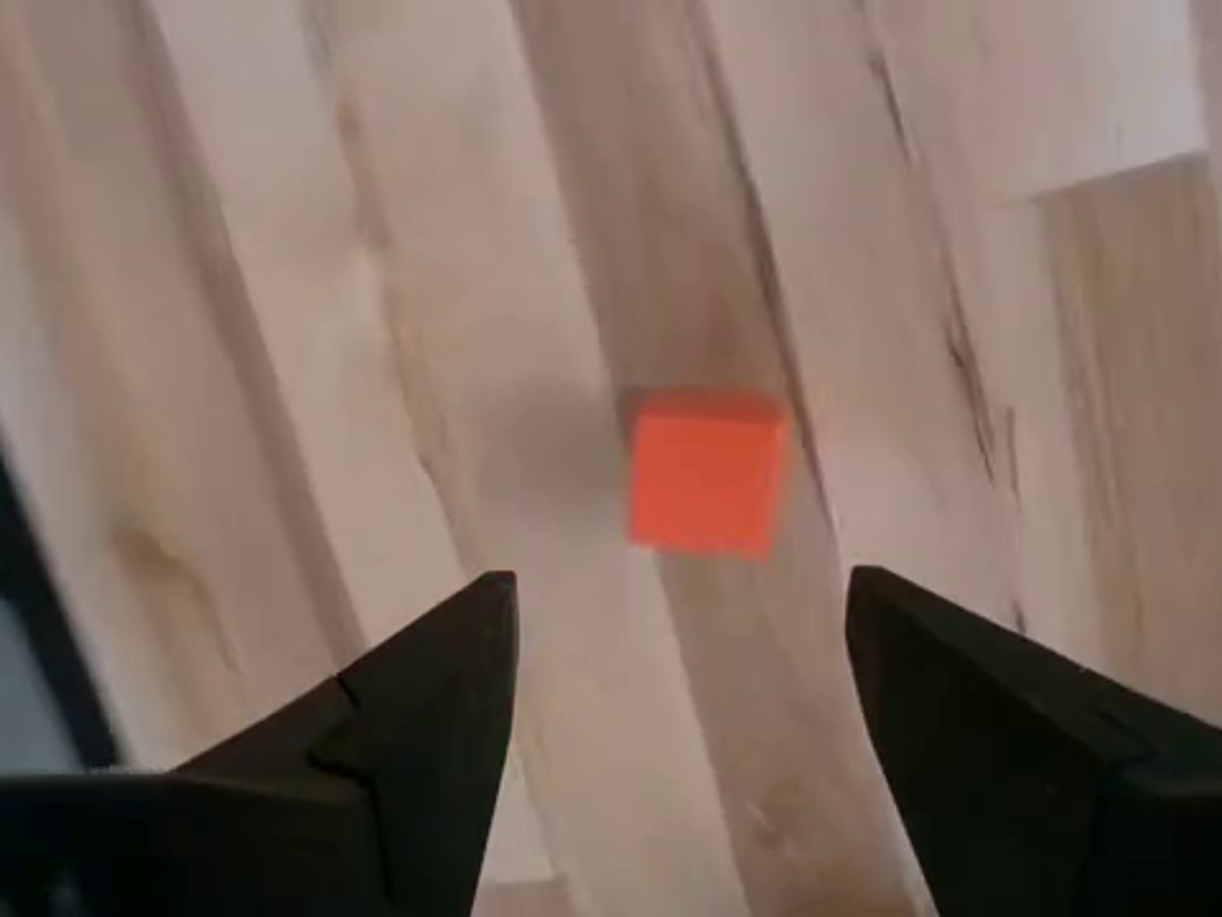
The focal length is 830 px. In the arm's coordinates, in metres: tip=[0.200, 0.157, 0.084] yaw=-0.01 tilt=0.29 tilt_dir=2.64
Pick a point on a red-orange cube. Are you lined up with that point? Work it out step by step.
Red-orange cube: pixel (709, 434)
Where the gripper would land: (744, 488)
Gap right in the picture ≈ -0.008 m
Gap up in the picture ≈ 0.011 m
Picture right, in the arm's axes = (cos(yaw), sin(yaw)) = (cos(-0.01), sin(-0.01)) = (1.000, -0.010)
Picture up, in the arm's axes = (-sin(yaw), cos(yaw)) = (0.010, 1.000)
Move = gap right * picture right + gap up * picture up = -0.008 * (1.000, -0.010) + 0.011 * (0.010, 1.000) = (-0.008, 0.011) m
Target = tip + move = (0.200, 0.157) + (-0.008, 0.011) = (0.192, 0.168) m
Length of the move = sqrt((-0.008)^2 + 0.011^2) = 0.014 m
Lined up (within 0.02 m)? 0.014 < 0.02, so yes
